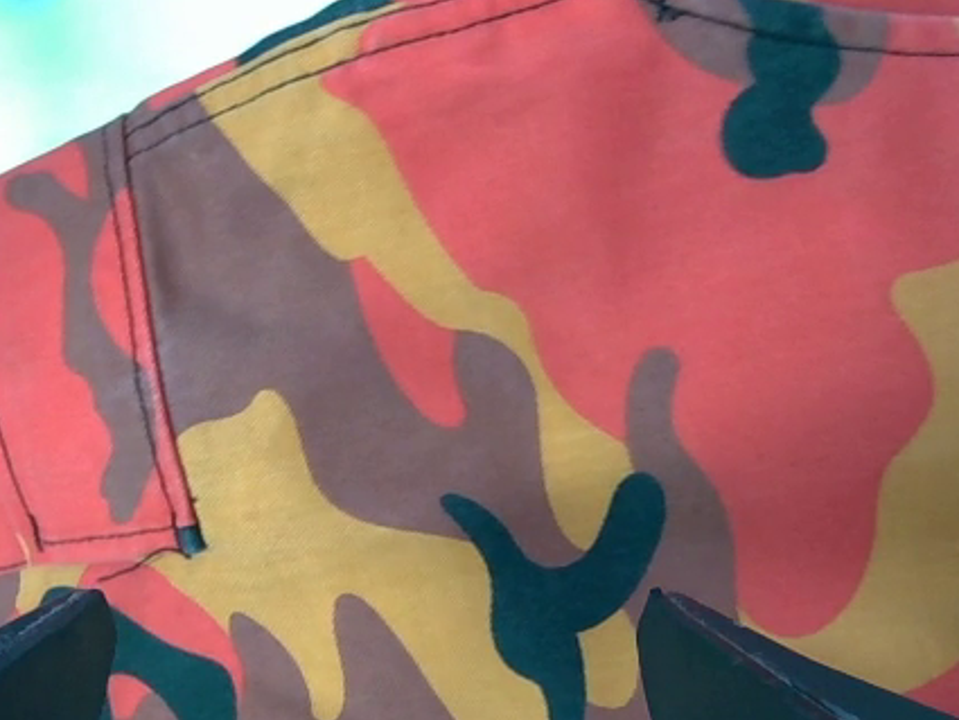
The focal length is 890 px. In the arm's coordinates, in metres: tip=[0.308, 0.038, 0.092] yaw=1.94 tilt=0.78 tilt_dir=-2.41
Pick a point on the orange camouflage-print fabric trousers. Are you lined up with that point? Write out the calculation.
Orange camouflage-print fabric trousers: pixel (560, 285)
Spot straight below the gripper: (474, 532)
Gap right in the image: about 0.019 m
Gap up in the image: about 0.058 m
Image right, in the arm's axes = (cos(yaw), sin(yaw)) = (cos(1.94), sin(1.94)) = (-0.361, 0.933)
Image up, in the arm's axes = (-sin(yaw), cos(yaw)) = (-0.933, -0.361)
Move = gap right * image right + gap up * image up = 0.019 * (-0.361, 0.933) + 0.058 * (-0.933, -0.361) = (-0.061, -0.003) m
Goal = tip + move = (0.308, 0.038) + (-0.061, -0.003) = (0.247, 0.035) m
Distance to move = sqrt((-0.061)^2 + (-0.003)^2) = 0.061 m
Lined up (within 0.02 m)? 0.061 >= 0.02, so no
